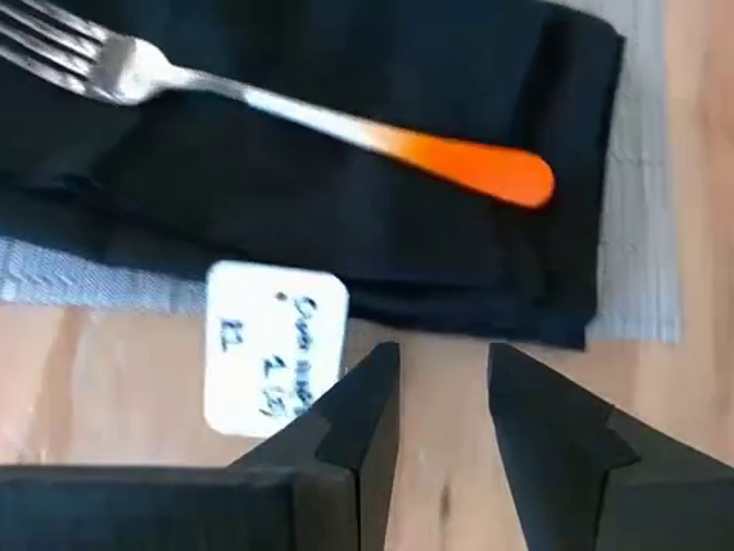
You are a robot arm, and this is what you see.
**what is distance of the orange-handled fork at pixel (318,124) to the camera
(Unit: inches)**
Approximately 5.9 in.

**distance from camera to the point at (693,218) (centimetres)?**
Approximately 16.3 cm.

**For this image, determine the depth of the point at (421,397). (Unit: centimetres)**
Approximately 14.5 cm.

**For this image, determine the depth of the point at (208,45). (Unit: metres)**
Approximately 0.150 m.

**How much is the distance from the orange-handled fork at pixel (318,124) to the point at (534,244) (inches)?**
Approximately 3.0 in.

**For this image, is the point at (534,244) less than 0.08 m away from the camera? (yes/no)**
No.

